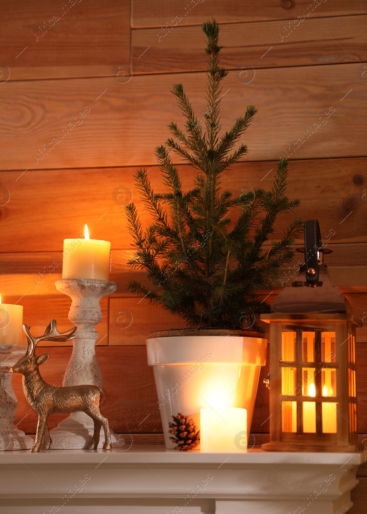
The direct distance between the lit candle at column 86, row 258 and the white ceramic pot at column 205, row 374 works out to 26 centimeters.
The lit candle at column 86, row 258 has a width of 7 centimeters.
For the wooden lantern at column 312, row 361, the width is 12 centimeters.
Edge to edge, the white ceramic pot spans 16 centimeters.
